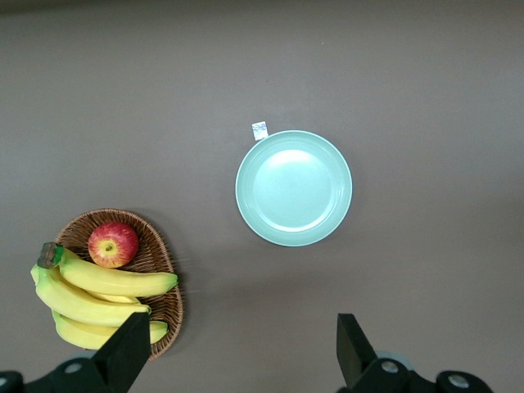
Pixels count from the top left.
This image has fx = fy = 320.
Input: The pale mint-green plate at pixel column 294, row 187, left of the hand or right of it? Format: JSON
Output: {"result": "right"}
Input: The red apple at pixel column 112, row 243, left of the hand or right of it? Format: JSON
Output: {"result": "left"}
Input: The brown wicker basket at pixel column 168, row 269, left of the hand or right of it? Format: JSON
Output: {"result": "left"}
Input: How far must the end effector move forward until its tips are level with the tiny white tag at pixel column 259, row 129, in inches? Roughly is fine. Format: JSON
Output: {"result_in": 16}
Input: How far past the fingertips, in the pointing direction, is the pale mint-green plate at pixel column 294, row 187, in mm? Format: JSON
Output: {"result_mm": 396}
